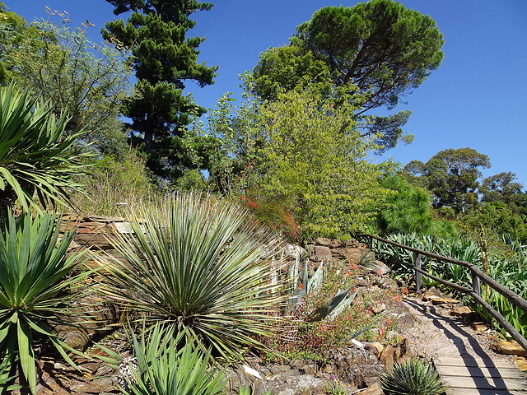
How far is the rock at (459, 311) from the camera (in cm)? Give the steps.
Edge pixels: (450, 312), (471, 311)
Real size ≈ 38.3 cm
Size in the image = √((471 - 450)² + (312 - 311)²) = 21 px
Focal length ≈ 320 px
Distance = focal length × real size / size in the image = 320 × 38.3 / 21 = 583.6 cm
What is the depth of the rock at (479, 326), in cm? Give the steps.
Edge pixels: (471, 327), (487, 326)
Real size ≈ 24.3 cm
Size in the image = √((487 - 471)² + (327 - 326)²) = 16 px
Distance = focal length × real size / size in the image = 320 × 24.3 / 16 = 486.0 cm
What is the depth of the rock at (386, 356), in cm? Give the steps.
Edge pixels: (390, 345), (388, 370)
Real size ≈ 30.1 cm
Size in the image = √((390 - 388)² + (370 - 345)²) = 25 px
Distance = focal length × real size / size in the image = 320 × 30.1 / 25 = 385.3 cm
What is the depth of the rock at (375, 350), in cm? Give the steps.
Edge pixels: (365, 342), (381, 353)
Real size ≈ 23.4 cm
Size in the image = √((381 - 365)² + (353 - 342)²) = 19 px
Distance = focal length × real size / size in the image = 320 × 23.4 / 19 = 394.1 cm
